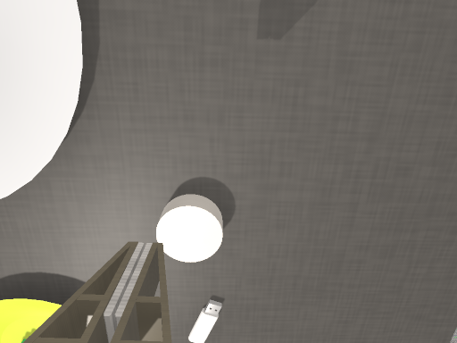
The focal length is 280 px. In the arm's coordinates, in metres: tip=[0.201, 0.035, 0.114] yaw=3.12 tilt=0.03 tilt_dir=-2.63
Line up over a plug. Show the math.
Plug: pixel (205, 322)
Where the gripper would land: (182, 164)
Offset right in the picture ≈ 0.018 m
Offset up in the picture ≈ -0.149 m
Picture right, in the arm's axes = (cos(yaw), sin(yaw)) = (cos(3.12), sin(3.12)) = (-1.000, 0.022)
Picture up, in the arm's axes = (-sin(yaw), cos(yaw)) = (-0.022, -1.000)
Move = offset right × picture right + offset up × picture up = 0.018 × (-1.000, 0.022) + (-0.149) × (-0.022, -1.000) = (-0.015, 0.149) m
Target = tip + move = (0.201, 0.035) + (-0.015, 0.149) = (0.186, 0.184) m
Distance to move = √((-0.015)² + 0.149²) = 0.150 m
Already lined up (within 0.02 m)? 0.150 ≥ 0.02, so no
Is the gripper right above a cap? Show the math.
Cap: pixel (190, 228)
Where the gripper would land: (182, 164)
Offset right in the picture ≈ 0.007 m
Offset up in the picture ≈ -0.042 m
Picture right, in the arm's axes = (cos(yaw), sin(yaw)) = (cos(3.12), sin(3.12)) = (-1.000, 0.022)
Picture up, in the arm's axes = (-sin(yaw), cos(yaw)) = (-0.022, -1.000)
Move = offset right × picture right + offset up × picture up = 0.007 × (-1.000, 0.022) + (-0.042) × (-0.022, -1.000) = (-0.006, 0.042) m
Target = tip + move = (0.201, 0.035) + (-0.006, 0.042) = (0.195, 0.077) m
Distance to move = √((-0.006)² + 0.042²) = 0.042 m
Lined up (within 0.02 m)? 0.042 ≥ 0.02, so no
